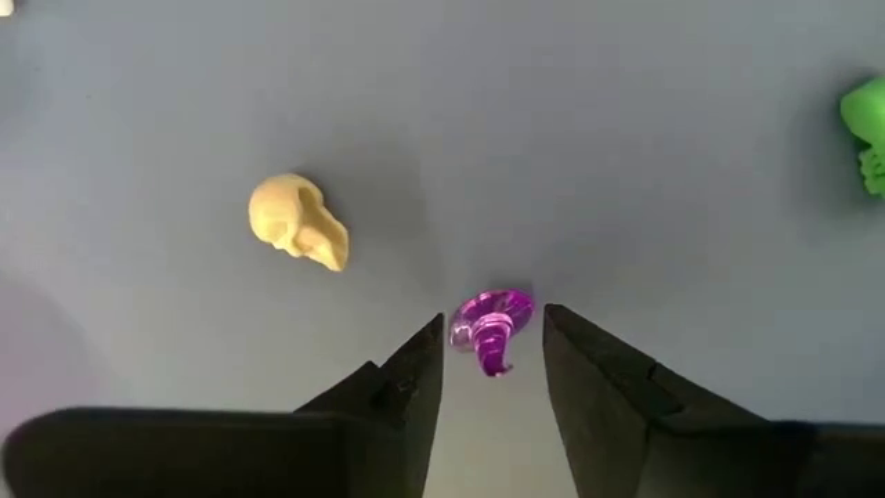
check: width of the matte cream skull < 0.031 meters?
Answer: Yes
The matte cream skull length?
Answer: Estimated 0.023 meters.
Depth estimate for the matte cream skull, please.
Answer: I'd say 0.095 meters.
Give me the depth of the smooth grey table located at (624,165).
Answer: 0.098 meters, roughly.
